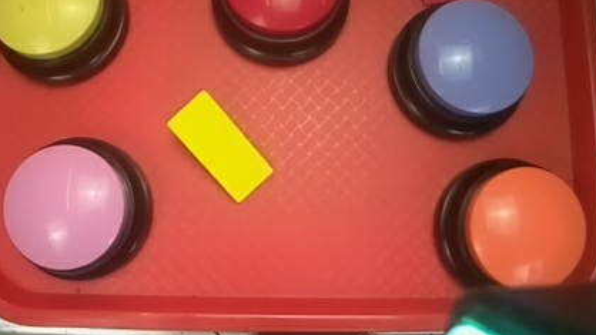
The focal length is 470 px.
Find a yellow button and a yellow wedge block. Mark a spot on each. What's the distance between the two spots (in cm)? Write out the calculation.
Yellow button: at (47, 4), depth: about 26.1 cm
Yellow wedge block: at (220, 144), depth: about 27.6 cm
Gap across the image: about 12.6 cm
Depth gap = 27.6 - 26.1 = 1.5 cm
Straight-line distance = sqrt(gap across the image^2 + depth gap^2) = sqrt(12.6^2 + 1.5^2) = 12.7 cm
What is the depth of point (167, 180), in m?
0.292
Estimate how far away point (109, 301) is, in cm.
28.3
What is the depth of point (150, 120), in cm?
29.5
